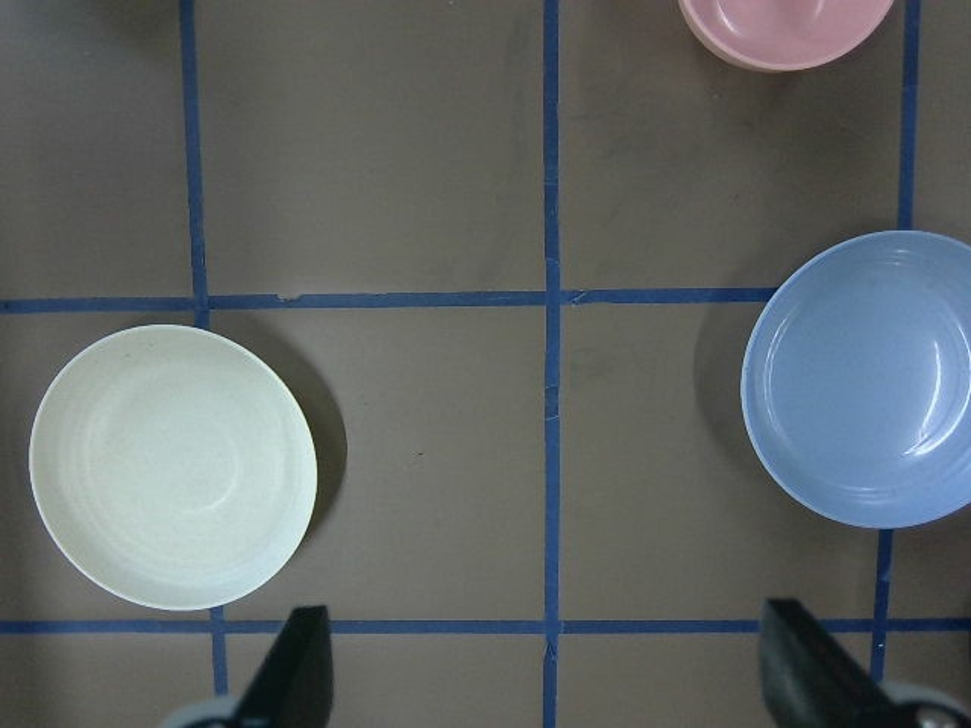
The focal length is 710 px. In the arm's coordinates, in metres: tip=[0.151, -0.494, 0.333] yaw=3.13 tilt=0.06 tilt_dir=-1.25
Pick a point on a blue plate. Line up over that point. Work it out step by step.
Blue plate: at (857, 355)
Spot straight below the gripper: (517, 420)
Error right in the image: about 0.234 m
Error up in the image: about 0.043 m
Image right, in the arm's axes = (cos(yaw), sin(yaw)) = (cos(3.13), sin(3.13)) = (-1.000, 0.012)
Image up, in the arm's axes = (-sin(yaw), cos(yaw)) = (-0.012, -1.000)
Move = error right * image right + error up * image up = 0.234 * (-1.000, 0.012) + 0.043 * (-0.012, -1.000) = (-0.235, -0.040) m
New position = tip + move = (0.151, -0.494) + (-0.235, -0.040) = (-0.084, -0.534) m
Length of the move = sqrt((-0.235)^2 + (-0.040)^2) = 0.238 m
Lined up before moving (within 0.02 m)? 0.238 >= 0.02, so no
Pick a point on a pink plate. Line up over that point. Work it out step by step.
Pink plate: at (753, 34)
Spot straight below the gripper: (517, 420)
Error right in the image: about 0.156 m
Error up in the image: about 0.253 m
Image right, in the arm's axes = (cos(yaw), sin(yaw)) = (cos(3.13), sin(3.13)) = (-1.000, 0.012)
Image up, in the arm's axes = (-sin(yaw), cos(yaw)) = (-0.012, -1.000)
Move = error right * image right + error up * image up = 0.156 * (-1.000, 0.012) + 0.253 * (-0.012, -1.000) = (-0.159, -0.251) m
New position = tip + move = (0.151, -0.494) + (-0.159, -0.251) = (-0.008, -0.745) m
Length of the move = sqrt((-0.159)^2 + (-0.251)^2) = 0.297 m
Lined up before moving (within 0.02 m)? 0.297 >= 0.02, so no
